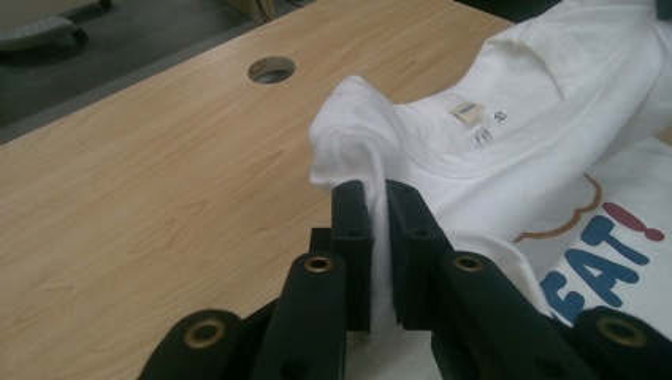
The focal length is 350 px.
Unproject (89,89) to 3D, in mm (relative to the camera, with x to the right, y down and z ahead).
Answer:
(-982, -401, 1355)

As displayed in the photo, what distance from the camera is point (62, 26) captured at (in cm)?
152.0

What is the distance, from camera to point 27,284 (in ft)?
0.74

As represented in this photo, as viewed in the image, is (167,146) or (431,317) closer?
(431,317)

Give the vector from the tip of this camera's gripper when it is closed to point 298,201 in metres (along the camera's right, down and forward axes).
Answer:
(-0.037, 0.001, 0.140)

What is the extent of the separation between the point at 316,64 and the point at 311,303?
335 millimetres

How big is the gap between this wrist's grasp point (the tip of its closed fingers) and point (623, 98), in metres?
0.14

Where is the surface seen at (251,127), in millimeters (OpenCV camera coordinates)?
(-76, -56, 305)

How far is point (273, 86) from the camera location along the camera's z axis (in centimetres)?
34.0

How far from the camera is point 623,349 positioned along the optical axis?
0.05m

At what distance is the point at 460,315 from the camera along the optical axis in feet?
0.20

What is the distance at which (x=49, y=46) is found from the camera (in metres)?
1.56

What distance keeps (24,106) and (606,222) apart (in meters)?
1.78

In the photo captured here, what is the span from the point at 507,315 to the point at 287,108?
289 millimetres

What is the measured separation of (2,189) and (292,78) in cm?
26.1

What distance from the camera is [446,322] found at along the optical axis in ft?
0.23

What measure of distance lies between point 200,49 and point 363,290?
1664mm

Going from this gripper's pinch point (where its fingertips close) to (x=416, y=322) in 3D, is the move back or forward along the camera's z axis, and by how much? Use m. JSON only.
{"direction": "back", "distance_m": 0.035}

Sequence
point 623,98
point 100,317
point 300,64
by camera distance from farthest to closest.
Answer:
point 300,64
point 100,317
point 623,98

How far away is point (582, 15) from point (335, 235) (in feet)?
0.61

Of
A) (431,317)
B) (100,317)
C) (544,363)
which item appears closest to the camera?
(544,363)

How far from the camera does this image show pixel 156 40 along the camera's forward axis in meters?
1.55

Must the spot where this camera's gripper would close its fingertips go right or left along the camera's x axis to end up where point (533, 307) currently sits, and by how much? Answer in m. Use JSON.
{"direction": "right", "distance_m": 0.024}

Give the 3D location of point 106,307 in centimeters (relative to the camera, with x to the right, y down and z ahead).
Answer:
(-14.3, 7.3, 21.2)

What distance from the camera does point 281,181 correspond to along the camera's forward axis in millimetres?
266

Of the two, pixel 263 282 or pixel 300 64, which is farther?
pixel 300 64
